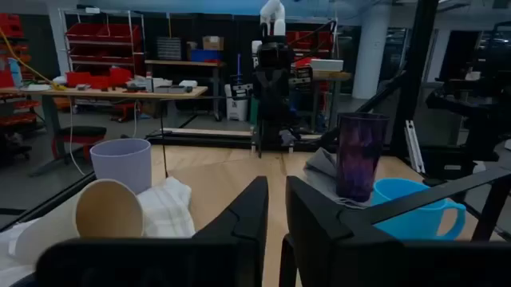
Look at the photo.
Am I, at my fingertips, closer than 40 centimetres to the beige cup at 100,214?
yep
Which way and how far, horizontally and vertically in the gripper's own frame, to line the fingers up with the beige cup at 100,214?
left by 18.7 centimetres and down by 11.5 centimetres
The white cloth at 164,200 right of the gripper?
nope
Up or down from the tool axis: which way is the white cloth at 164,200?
down
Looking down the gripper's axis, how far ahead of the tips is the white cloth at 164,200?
approx. 20.6 centimetres
